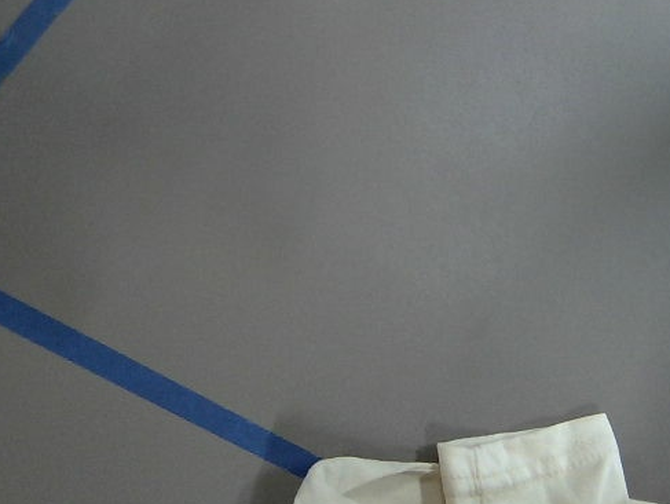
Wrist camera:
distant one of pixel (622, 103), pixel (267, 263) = Pixel (622, 103)
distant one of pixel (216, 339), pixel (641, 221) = Pixel (641, 221)
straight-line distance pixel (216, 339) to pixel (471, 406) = 12 centimeters
